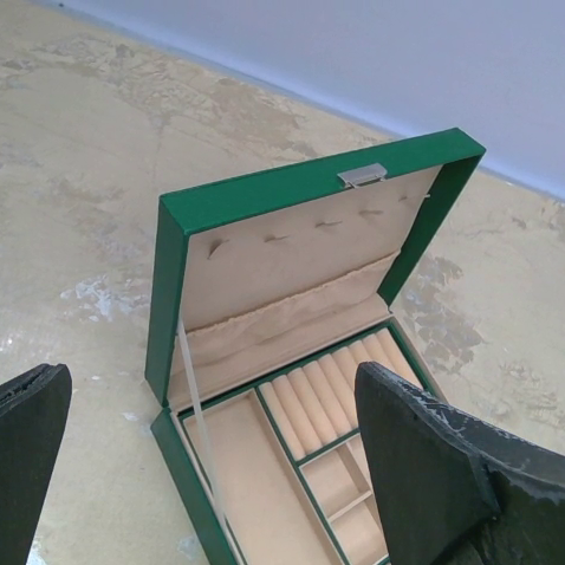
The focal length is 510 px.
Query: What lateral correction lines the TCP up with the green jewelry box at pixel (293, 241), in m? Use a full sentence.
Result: Lining my fingers up with the green jewelry box at pixel (293, 241) takes a sideways move of 0.044 m right.
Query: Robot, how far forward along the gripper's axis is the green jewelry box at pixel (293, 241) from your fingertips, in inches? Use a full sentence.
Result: Along the tool axis, the green jewelry box at pixel (293, 241) sits beyond the tool tip by 6.3 in.
